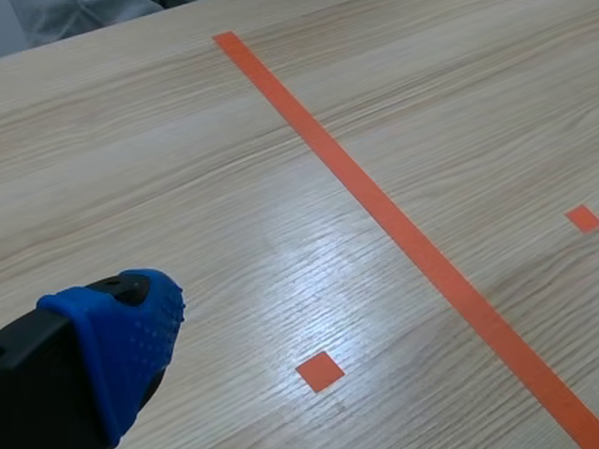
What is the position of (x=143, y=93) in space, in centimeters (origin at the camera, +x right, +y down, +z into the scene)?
(-12.2, -10.3, 47.5)

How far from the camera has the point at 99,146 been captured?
437mm

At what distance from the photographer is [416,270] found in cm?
35.5

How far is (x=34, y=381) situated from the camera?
7.8 cm

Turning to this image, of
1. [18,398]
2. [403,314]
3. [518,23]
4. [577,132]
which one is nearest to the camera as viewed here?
[18,398]

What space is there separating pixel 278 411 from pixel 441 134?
24.8cm

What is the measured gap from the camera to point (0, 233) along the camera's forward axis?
15.25 inches

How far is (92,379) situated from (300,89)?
0.409 m

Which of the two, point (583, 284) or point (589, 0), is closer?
point (583, 284)

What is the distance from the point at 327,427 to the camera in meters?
0.293

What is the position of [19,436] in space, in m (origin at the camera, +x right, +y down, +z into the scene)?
(-0.036, 0.028, 0.076)

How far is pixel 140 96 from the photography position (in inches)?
18.59

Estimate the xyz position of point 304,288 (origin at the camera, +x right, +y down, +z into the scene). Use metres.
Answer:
(0.004, 0.040, 0.350)

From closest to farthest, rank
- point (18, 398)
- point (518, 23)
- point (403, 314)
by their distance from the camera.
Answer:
1. point (18, 398)
2. point (403, 314)
3. point (518, 23)

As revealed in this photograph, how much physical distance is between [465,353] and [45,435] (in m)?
0.274

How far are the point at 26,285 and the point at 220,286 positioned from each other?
117 millimetres

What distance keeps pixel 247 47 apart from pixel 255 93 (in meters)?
0.064

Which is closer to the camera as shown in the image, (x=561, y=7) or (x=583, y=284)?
(x=583, y=284)

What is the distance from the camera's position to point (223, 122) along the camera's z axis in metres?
0.450

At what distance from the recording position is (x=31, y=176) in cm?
42.0

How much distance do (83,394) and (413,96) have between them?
418 millimetres

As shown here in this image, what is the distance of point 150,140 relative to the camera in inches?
17.31

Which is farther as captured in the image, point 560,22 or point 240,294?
point 560,22
